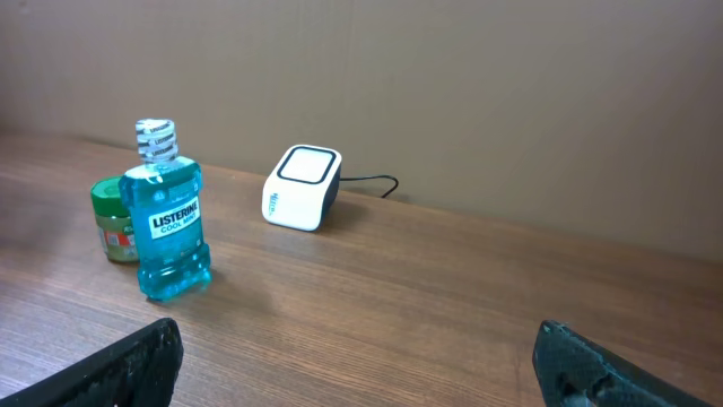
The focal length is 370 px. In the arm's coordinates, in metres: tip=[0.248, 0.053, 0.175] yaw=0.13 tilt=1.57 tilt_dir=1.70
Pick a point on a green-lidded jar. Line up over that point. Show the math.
Green-lidded jar: at (114, 224)
Going straight down, the gripper lands: below the picture
Offset right in the picture ≈ -0.250 m
Offset up in the picture ≈ 0.272 m
Picture right, in the arm's axes = (cos(yaw), sin(yaw)) = (cos(0.13), sin(0.13)) = (0.992, 0.130)
Picture up, in the arm's axes = (-sin(yaw), cos(yaw)) = (-0.130, 0.992)
Move = offset right · picture right + offset up · picture up = -0.250 · (0.992, 0.130) + 0.272 · (-0.130, 0.992) = (-0.283, 0.237) m
New position = tip + move = (0.248, 0.053) + (-0.283, 0.237) = (-0.035, 0.290) m
Length of the move = √((-0.283)² + 0.237²) = 0.369 m
Lined up before the move (within 0.02 m)? 0.369 ≥ 0.02, so no
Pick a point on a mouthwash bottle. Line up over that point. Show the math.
Mouthwash bottle: at (162, 185)
Going straight down, the gripper lands: below the picture
Offset right in the picture ≈ -0.170 m
Offset up in the picture ≈ 0.228 m
Picture right, in the arm's axes = (cos(yaw), sin(yaw)) = (cos(0.13), sin(0.13)) = (0.992, 0.130)
Picture up, in the arm's axes = (-sin(yaw), cos(yaw)) = (-0.130, 0.992)
Move = offset right · picture right + offset up · picture up = -0.170 · (0.992, 0.130) + 0.228 · (-0.130, 0.992) = (-0.198, 0.204) m
New position = tip + move = (0.248, 0.053) + (-0.198, 0.204) = (0.050, 0.257) m
Length of the move = √((-0.198)² + 0.204²) = 0.284 m
Lined up before the move (within 0.02 m)? 0.284 ≥ 0.02, so no
